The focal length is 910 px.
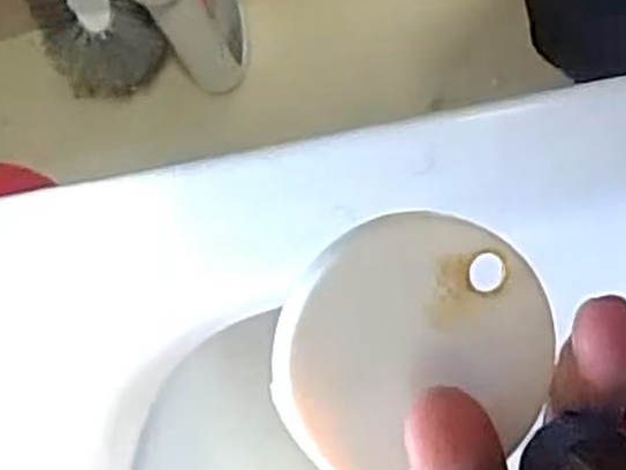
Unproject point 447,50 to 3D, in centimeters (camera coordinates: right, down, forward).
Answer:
(11.2, -15.5, 74.7)

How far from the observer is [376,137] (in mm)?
311

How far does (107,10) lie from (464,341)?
522 mm

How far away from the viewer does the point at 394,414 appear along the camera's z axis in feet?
0.641

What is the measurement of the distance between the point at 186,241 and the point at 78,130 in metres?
0.470

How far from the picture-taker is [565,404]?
0.677 feet

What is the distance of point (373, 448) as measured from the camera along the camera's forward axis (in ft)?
0.642

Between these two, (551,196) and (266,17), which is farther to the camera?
(266,17)

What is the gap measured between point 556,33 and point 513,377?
0.719 feet

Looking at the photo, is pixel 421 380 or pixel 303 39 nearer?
pixel 421 380

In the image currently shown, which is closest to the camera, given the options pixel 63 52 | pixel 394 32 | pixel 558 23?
pixel 558 23

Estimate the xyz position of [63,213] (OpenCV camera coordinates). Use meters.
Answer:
(-0.083, -0.008, 0.322)

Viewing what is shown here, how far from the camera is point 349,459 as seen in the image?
7.66 inches

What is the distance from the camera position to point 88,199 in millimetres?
322

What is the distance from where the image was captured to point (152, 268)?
0.322m

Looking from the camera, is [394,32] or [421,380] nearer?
[421,380]

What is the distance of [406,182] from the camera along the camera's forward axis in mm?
308

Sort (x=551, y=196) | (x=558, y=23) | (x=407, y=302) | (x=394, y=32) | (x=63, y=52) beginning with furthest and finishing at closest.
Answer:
(x=394, y=32) → (x=63, y=52) → (x=558, y=23) → (x=551, y=196) → (x=407, y=302)

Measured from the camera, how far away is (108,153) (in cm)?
76.4

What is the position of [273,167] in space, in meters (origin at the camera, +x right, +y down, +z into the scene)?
(-0.013, -0.023, 0.315)

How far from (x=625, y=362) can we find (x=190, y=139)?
24.12 inches

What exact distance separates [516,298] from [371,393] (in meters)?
0.037

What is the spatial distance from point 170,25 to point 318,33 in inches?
5.84
